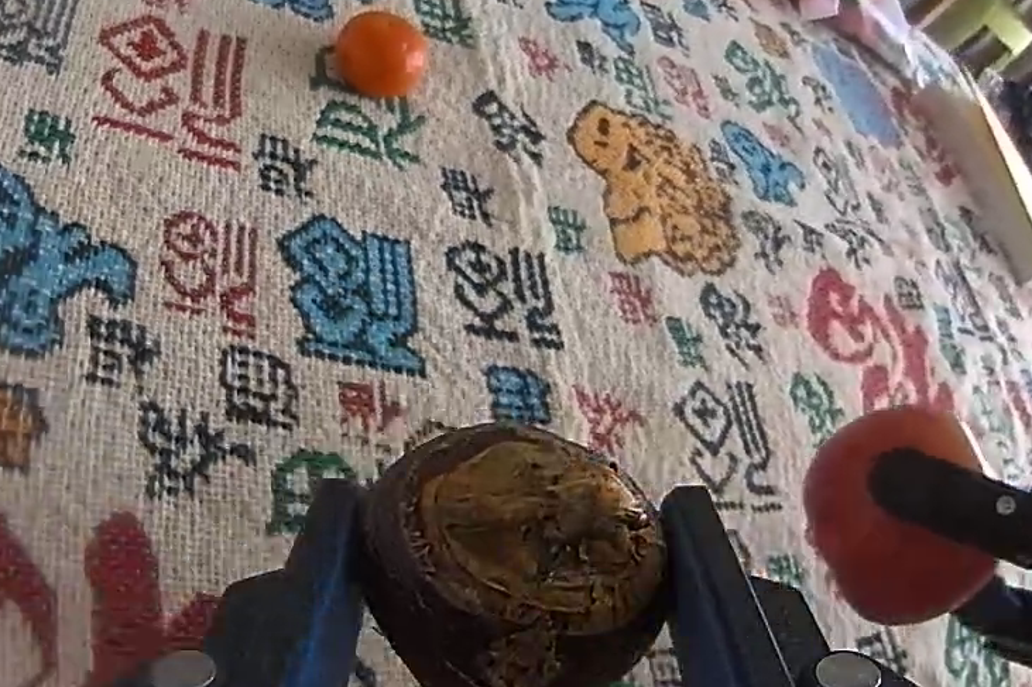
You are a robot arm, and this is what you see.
(1) Which of the big orange-red fruit at pixel (891, 569) or the small orange at pixel (381, 52) does not have the other one to its left, from the camera's view?
[A] the big orange-red fruit
[B] the small orange
Solution: [B]
(2) A point further along the ray from the small orange at pixel (381, 52) past the big orange-red fruit at pixel (891, 569) lies on which side of the big orange-red fruit at pixel (891, 569), right or left?
[A] right
[B] left
Solution: [A]
